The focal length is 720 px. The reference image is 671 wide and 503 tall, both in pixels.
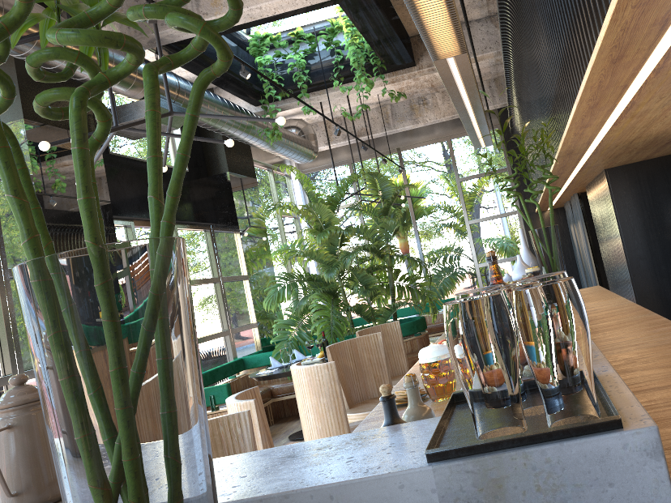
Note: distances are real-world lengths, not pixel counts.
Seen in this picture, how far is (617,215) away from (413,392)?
5630mm

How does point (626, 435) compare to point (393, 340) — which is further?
point (393, 340)

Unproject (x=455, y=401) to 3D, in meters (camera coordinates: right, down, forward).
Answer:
(0.23, 0.29, 1.40)

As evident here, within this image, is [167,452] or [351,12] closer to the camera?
[167,452]

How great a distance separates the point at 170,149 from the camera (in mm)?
9089

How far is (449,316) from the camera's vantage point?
106 cm

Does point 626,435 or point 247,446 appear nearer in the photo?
point 626,435

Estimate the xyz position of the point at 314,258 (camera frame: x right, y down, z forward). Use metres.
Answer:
(-0.28, 0.09, 9.88)

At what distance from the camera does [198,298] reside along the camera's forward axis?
917cm

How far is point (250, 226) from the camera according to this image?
10.1 meters

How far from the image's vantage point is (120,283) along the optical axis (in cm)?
85

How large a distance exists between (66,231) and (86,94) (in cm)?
561

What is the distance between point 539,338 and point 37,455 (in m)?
0.90

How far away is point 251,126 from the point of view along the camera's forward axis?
893 cm

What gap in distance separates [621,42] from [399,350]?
3.76 m

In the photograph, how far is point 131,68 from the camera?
2.87ft

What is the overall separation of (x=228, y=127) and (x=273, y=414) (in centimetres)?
369

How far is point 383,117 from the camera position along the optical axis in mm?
12640

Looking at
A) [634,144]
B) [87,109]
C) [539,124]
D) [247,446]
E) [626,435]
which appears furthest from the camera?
[539,124]

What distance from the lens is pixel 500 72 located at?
11805mm

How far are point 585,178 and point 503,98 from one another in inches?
208

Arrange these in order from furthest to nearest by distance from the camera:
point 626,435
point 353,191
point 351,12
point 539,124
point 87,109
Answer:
point 353,191 > point 351,12 > point 539,124 > point 87,109 > point 626,435

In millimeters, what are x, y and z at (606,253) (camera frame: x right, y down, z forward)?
(3065, 27, 7904)
